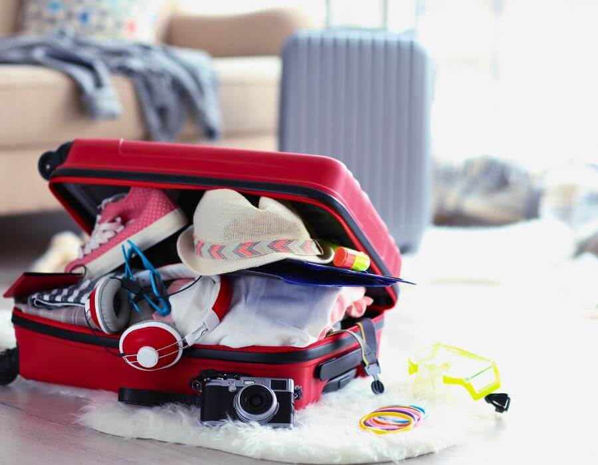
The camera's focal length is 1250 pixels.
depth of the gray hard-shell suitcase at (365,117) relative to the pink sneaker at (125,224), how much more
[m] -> 0.96 m.
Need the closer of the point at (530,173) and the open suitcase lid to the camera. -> The open suitcase lid.
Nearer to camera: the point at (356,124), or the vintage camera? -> The vintage camera.
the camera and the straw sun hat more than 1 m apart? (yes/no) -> Yes.
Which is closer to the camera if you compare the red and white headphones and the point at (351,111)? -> The red and white headphones.
